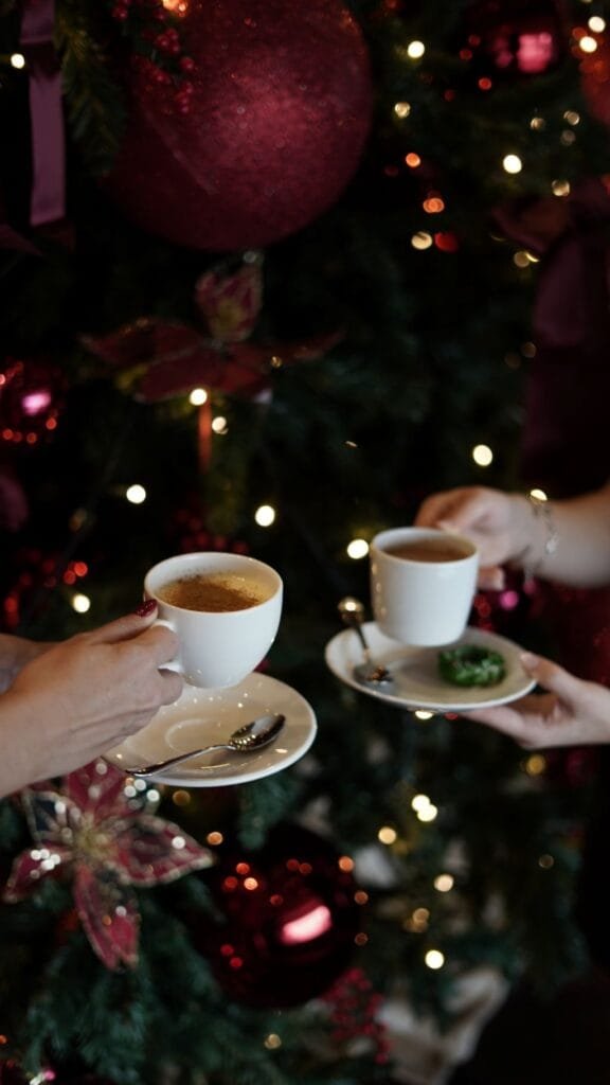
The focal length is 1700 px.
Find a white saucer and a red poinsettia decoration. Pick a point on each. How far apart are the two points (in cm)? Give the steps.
White saucer: at (217, 727), depth ≈ 117.2 cm
Red poinsettia decoration: at (207, 345), depth ≈ 132.1 cm
Difference in the image plane ≈ 28.1 cm
Depth difference = 132.1 - 117.2 = 14.9 cm
Straight-line distance = √(difference in the image plane² + depth difference²) = √(28.1² + 14.9²) = 31.8 cm
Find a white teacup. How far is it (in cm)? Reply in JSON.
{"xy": [209, 618], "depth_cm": 107.6}
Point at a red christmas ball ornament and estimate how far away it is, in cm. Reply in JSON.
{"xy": [281, 920], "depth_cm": 135.7}
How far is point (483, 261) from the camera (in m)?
1.527
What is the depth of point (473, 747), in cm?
167.6
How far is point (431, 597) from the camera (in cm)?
124.4
